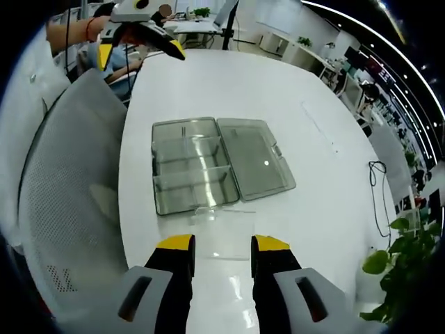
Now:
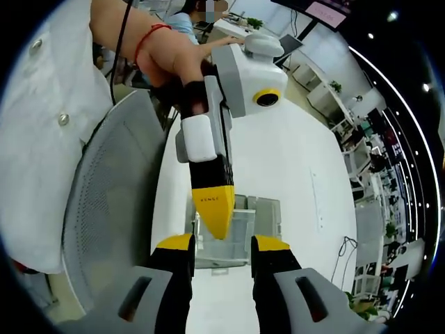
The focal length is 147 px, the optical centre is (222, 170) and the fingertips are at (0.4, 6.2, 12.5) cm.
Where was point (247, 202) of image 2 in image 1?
[218, 127]
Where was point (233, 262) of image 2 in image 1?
[223, 202]
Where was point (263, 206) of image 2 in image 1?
[247, 135]
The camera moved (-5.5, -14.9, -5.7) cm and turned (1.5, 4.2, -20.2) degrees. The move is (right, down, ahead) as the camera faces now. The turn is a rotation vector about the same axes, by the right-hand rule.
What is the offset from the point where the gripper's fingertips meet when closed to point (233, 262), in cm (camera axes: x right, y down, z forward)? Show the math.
Same point in image 1: (223, 202)
Lens distortion: too large to triangulate
Depth ≈ 26.9 cm
Right of the camera ≈ 2.2 cm
Down from the camera ≈ 19.7 cm
From the fingertips = (right, down, depth) − fingertips = (2.2, 19.7, 26.9) − (0.4, 6.2, 12.5) = (1.8, 13.5, 14.4) cm
Between the fingers? no
